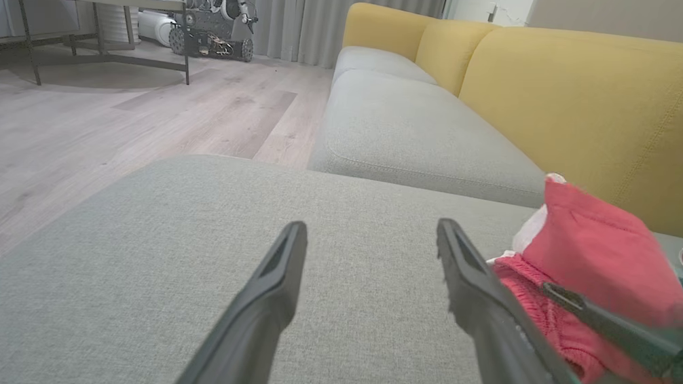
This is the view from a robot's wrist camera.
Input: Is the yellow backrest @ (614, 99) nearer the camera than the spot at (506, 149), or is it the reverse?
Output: The yellow backrest @ (614, 99)
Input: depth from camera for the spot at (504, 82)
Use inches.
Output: Roughly 45.0 inches
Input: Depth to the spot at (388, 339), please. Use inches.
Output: Roughly 9.5 inches
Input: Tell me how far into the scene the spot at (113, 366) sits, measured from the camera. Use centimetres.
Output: Roughly 20.7 centimetres
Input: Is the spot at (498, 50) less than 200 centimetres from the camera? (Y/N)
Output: Y
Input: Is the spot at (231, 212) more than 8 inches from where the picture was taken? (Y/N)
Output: Y
